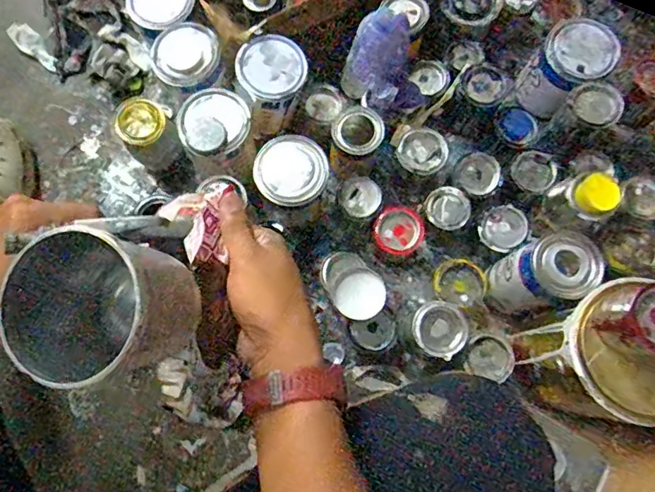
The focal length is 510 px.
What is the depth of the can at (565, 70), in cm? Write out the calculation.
Endpoints: (523, 108), (606, 25)
Real span ≈ 18.2 cm
Span in the image = √((606 − 523)² + (108 − 25)²) = 117 px
Distance from the camera = focal length × real span / span in the image = 510 × 18.2 / 117 = 79.3 cm
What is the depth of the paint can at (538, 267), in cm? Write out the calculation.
Endpoints: (487, 283), (603, 258)
Real span ≈ 15.8 cm
Span in the image = √((603 − 487)² + (283 − 258)²) = 119 px
Distance from the camera = focal length × real span / span in the image = 510 × 15.8 / 119 = 67.7 cm
